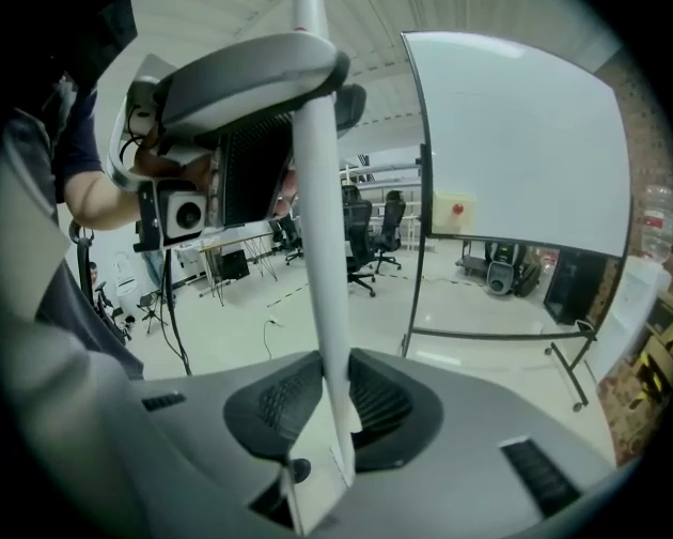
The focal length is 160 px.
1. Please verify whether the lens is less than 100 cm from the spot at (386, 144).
no
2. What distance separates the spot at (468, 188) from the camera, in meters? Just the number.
0.417
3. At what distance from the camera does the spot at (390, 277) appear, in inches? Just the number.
85.8
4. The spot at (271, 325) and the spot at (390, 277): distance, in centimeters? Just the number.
161.3
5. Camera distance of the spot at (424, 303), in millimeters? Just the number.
1523
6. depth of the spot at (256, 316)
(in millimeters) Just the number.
1551
